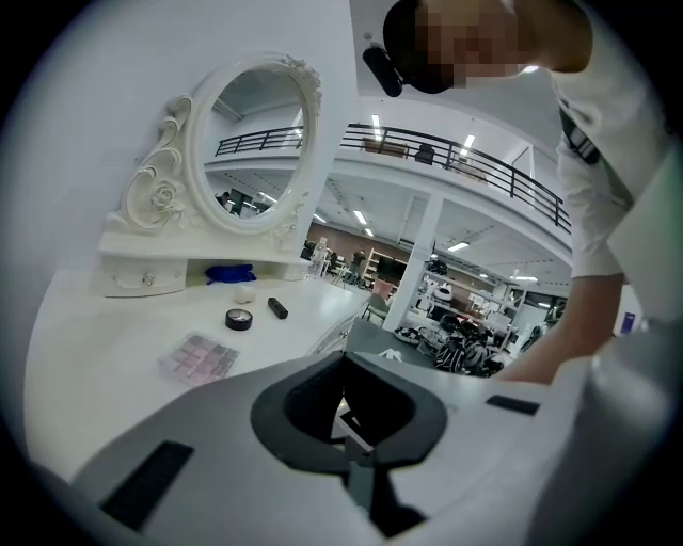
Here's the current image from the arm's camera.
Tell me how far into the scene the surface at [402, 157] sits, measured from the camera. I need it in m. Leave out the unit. 2.68
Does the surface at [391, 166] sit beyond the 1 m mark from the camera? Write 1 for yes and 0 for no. 1
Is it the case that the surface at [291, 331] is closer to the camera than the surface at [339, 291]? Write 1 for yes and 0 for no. 1
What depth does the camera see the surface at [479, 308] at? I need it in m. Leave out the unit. 2.40
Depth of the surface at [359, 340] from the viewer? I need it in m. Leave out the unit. 2.06
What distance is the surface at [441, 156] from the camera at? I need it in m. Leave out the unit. 2.44
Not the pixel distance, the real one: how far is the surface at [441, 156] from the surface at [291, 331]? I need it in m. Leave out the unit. 3.81
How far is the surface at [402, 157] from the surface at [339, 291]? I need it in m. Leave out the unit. 3.28
